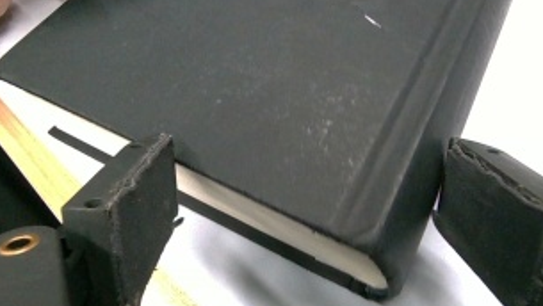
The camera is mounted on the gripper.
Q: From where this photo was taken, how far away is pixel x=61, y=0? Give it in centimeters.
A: About 22.8 cm
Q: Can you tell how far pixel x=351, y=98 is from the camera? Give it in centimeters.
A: About 9.2 cm
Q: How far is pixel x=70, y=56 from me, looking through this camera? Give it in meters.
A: About 0.127 m
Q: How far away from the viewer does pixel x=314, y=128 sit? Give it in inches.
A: About 3.5 in
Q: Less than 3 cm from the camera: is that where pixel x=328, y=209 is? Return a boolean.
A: False
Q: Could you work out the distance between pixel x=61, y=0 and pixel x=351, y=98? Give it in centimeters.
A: About 21.3 cm
